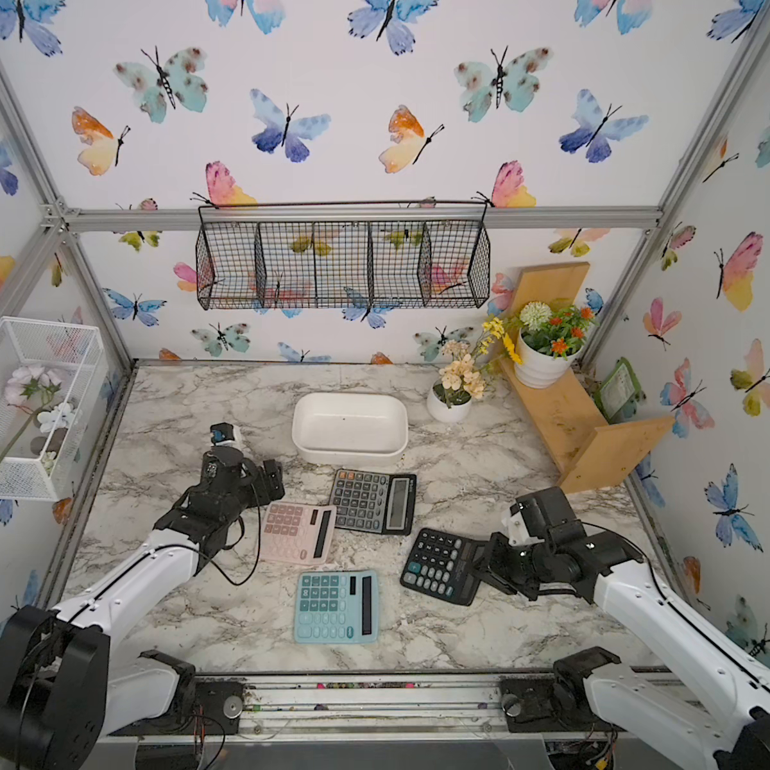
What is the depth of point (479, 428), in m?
1.107
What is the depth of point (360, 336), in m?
1.177
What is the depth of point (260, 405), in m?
1.151
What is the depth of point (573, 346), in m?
0.987
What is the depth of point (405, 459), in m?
1.057
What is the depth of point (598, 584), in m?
0.563
